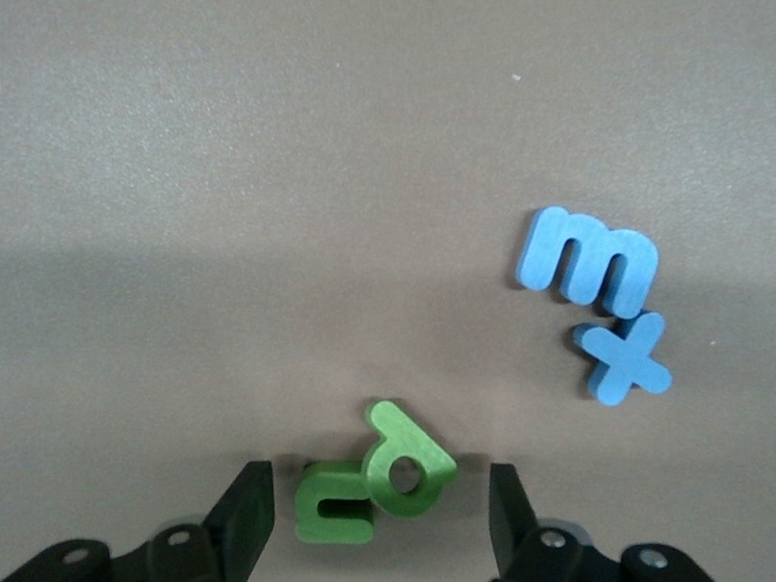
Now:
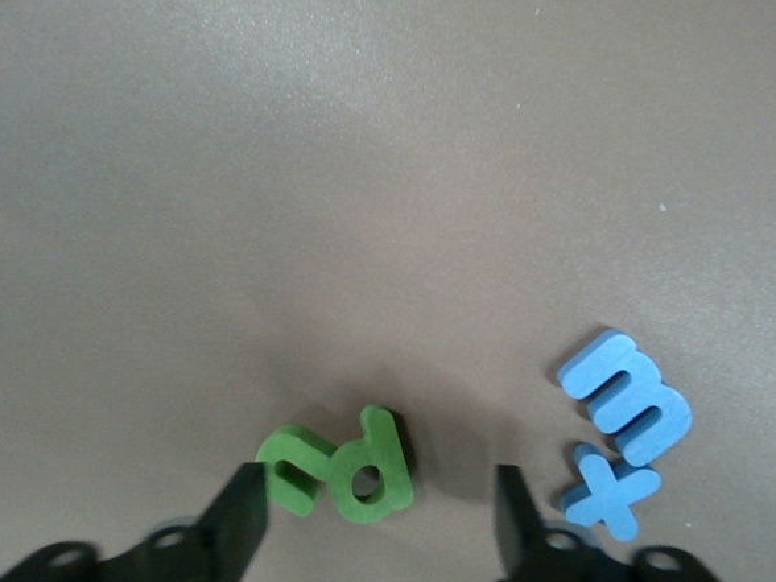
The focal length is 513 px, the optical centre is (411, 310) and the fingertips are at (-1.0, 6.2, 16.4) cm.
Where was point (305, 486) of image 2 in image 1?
[354, 512]
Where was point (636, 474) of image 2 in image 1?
[638, 324]
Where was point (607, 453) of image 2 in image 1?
[602, 321]
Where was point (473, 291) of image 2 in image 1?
[397, 249]
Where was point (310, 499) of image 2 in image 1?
[367, 522]
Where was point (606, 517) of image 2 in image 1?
[635, 379]
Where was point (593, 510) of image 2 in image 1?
[619, 378]
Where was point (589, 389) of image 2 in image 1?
[550, 274]
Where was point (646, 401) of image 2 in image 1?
[605, 255]
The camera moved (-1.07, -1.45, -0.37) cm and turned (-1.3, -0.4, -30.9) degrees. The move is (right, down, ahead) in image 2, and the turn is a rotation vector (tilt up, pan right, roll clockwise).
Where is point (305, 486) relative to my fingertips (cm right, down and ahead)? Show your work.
Same point in image 1: (354, 512)
Lens distortion: small
Corrected for the turn = (354, 512) rotated by (1.3, 0.4, 30.9) degrees = (266, 443)
Parallax in y = 443 - 486 = -43 px
Pixels from centre = 443 - 310 = 133 px
Depth = (focal length × move down - pixels from centre × move ahead) / parallax = (513 × (-1.45) - 133 × (-0.37)) / (-43) = (-743.85 - (-49.21)) / (-43) = -694.64 / (-43) = 16.2 cm
Right of the camera = (x - centre x) × depth / focal length = (305 - 411) × 16.2 / 513 = -3.3 cm
Down from the camera = (y - centre y) × depth / focal length = (486 - 310) × 16.2 / 513 = 5.6 cm
From the fingertips = (right, down, depth) - fingertips = (-3.3, 5.6, 16.2) - (-1.0, 6.2, 16.4) = (-2.3, -0.6, -0.2) cm
Between the fingers? maybe
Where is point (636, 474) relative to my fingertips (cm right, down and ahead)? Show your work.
Same point in image 1: (638, 324)
Lens distortion: small
Corrected for the turn = (638, 324) rotated by (1.3, 0.4, 30.9) degrees = (605, 428)
Parallax in y = 428 - 474 = -46 px
Pixels from centre = 428 - 310 = 118 px
Depth = (focal length × move down - pixels from centre × move ahead) / parallax = (513 × (-1.45) - 118 × (-0.37)) / (-46) = (-743.85 - (-43.66)) / (-46) = -700.19 / (-46) = 15.2 cm
Right of the camera = (x - centre x) × depth / focal length = (636 - 411) × 15.2 / 513 = 6.7 cm
Down from the camera = (y - centre y) × depth / focal length = (474 - 310) × 15.2 / 513 = 4.9 cm
From the fingertips = (right, down, depth) - fingertips = (6.7, 4.9, 15.2) - (-1.0, 6.2, 16.4) = (7.7, -1.3, -1.2) cm
Between the fingers? no
